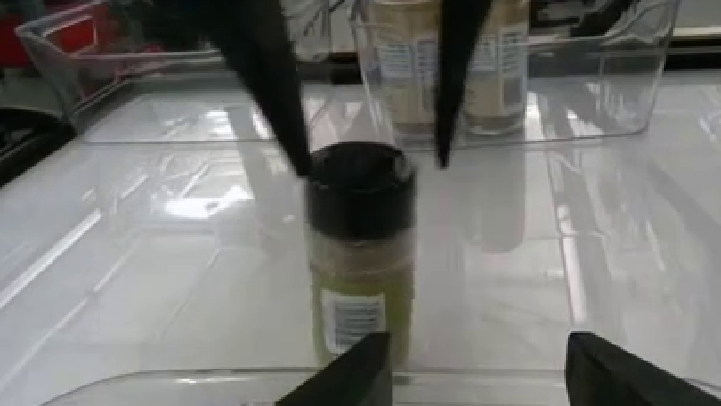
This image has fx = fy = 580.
more distant of the point at (575, 29) / the point at (372, 397) ... The point at (575, 29).
depth of the point at (216, 348) ... 30.8 cm.
the point at (180, 152) z distance from camera ... 55.1 cm.
the point at (180, 152) to the point at (73, 243) straight line ... 14.8 cm.
depth of the point at (545, 2) ... 62.5 cm.
the point at (73, 243) depth (from camera) ... 42.9 cm.
